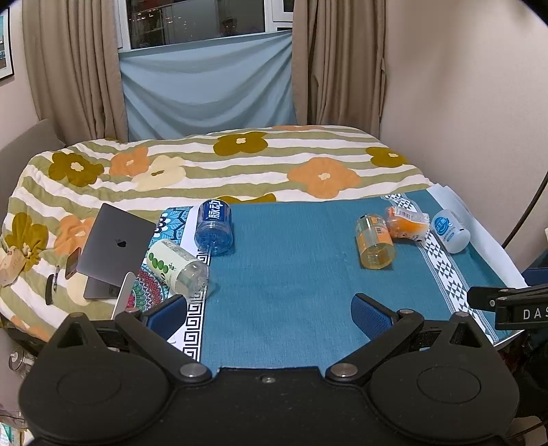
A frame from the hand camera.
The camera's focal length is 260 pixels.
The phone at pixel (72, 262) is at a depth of 67 centimeters.
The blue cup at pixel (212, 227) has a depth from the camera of 41 centimeters.
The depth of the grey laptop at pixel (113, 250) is 63 centimeters.
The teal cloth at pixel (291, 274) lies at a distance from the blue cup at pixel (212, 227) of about 15 centimeters.
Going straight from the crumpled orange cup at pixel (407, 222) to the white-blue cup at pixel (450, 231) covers 10 centimeters.
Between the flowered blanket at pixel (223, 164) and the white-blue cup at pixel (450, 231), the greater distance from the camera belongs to the flowered blanket.
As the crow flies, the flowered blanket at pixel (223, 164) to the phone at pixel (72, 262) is 72 centimeters.
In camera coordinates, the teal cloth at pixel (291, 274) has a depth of 41 centimeters.
